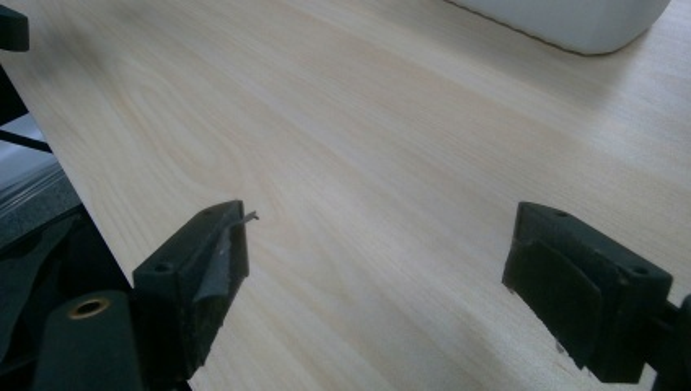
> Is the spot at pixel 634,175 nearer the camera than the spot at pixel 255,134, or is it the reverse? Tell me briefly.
The spot at pixel 634,175 is closest.
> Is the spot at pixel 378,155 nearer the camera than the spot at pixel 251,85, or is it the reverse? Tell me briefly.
The spot at pixel 378,155 is closest.
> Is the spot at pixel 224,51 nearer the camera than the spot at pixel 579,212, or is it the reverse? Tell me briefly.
The spot at pixel 579,212 is closest.
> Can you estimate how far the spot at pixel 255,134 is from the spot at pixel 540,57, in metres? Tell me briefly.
About 0.168 metres, straight-line.
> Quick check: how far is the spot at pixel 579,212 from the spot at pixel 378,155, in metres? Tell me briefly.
About 0.090 metres, straight-line.
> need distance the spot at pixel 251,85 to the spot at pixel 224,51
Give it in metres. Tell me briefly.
It's about 0.049 metres.
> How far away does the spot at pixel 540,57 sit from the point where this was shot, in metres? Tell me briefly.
That's 0.201 metres.
